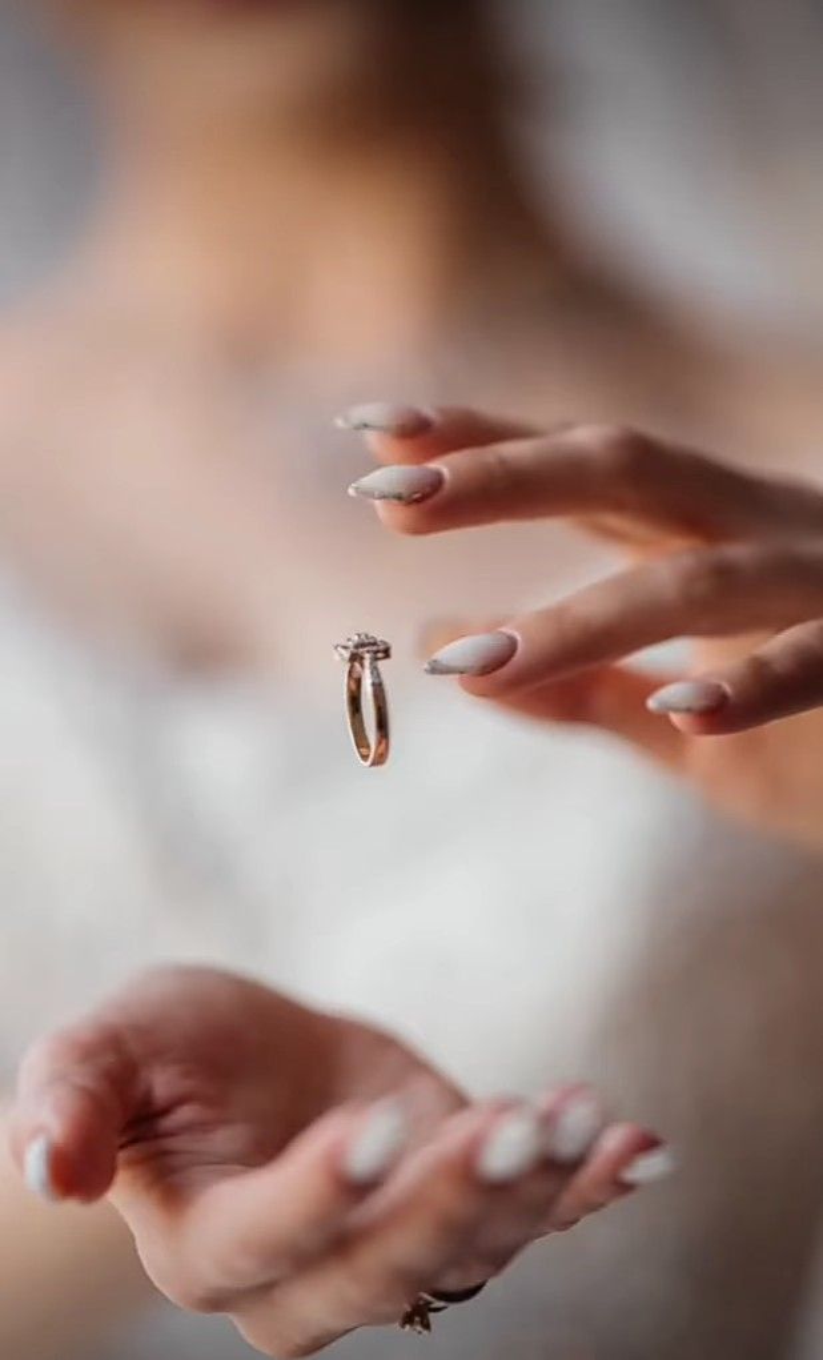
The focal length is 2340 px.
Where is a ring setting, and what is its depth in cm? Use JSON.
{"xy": [369, 689], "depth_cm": 41.8}
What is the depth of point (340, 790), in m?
0.471
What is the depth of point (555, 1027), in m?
0.459
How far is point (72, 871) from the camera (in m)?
0.460
